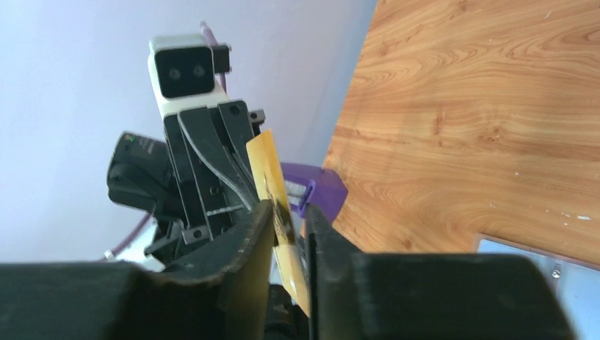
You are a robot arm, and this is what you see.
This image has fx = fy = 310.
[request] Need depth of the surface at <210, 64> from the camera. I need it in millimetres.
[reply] 242
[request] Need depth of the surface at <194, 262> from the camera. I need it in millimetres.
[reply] 80
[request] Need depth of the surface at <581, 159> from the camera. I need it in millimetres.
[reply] 263
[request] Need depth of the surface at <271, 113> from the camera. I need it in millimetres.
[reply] 734
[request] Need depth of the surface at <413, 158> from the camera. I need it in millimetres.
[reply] 457
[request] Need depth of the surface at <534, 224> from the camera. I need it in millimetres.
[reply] 282
